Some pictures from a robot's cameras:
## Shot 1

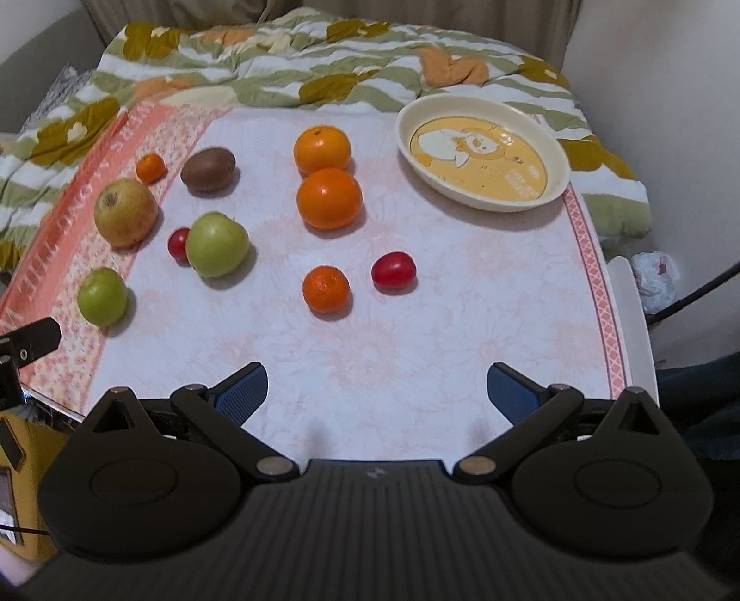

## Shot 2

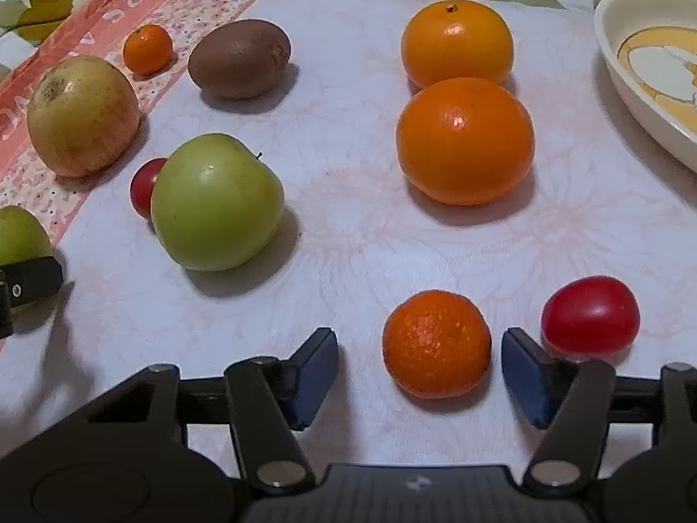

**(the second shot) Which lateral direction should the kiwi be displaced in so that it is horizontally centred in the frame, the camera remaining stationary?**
right

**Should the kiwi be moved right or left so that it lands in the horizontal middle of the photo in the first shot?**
right

